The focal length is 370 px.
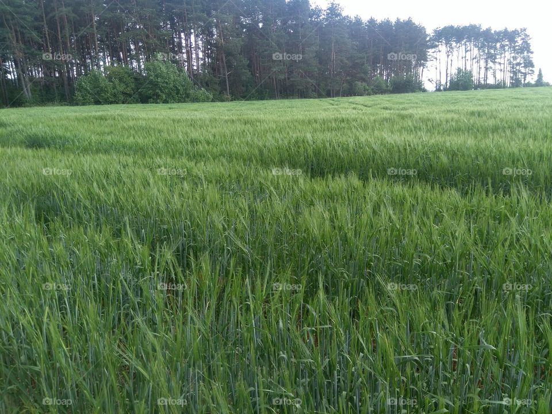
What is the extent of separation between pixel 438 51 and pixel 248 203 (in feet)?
233

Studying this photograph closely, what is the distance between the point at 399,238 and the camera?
1.67 m

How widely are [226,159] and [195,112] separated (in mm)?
9878

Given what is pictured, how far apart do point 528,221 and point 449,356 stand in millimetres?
1163

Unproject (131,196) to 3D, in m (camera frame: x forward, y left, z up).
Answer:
(2.42, 0.95, 0.07)

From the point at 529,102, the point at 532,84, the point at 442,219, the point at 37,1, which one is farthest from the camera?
the point at 532,84

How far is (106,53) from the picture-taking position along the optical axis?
41938 mm

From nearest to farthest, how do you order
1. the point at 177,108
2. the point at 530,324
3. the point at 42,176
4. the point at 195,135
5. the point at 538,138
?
the point at 530,324
the point at 42,176
the point at 538,138
the point at 195,135
the point at 177,108

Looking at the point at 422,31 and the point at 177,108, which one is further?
the point at 422,31

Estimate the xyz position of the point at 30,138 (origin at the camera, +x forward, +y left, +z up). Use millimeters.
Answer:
(6477, 4360, 1219)

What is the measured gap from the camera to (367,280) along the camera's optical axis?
1.54 m

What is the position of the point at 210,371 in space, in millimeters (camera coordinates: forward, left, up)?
(980, 175, -442)

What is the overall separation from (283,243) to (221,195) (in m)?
0.90

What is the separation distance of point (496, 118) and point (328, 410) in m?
6.96

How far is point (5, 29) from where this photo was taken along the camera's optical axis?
3388 cm

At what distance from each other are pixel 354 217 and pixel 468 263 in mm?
580

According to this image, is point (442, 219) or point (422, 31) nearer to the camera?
point (442, 219)

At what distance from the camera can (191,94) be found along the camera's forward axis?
116 ft

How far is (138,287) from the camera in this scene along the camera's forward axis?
141 centimetres

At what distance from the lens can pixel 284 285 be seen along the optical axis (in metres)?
1.24

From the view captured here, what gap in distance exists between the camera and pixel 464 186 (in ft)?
9.55

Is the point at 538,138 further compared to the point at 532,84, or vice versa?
the point at 532,84

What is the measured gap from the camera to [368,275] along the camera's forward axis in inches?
61.9
